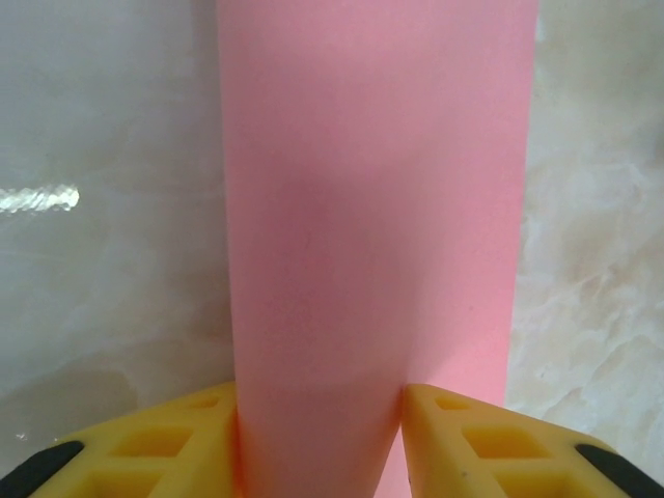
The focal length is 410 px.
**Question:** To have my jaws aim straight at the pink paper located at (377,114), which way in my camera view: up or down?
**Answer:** up

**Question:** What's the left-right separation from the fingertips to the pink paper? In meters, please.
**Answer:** 0.009 m to the right

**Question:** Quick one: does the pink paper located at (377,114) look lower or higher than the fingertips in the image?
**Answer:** higher

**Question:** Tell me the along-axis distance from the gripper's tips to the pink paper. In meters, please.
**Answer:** 0.010 m

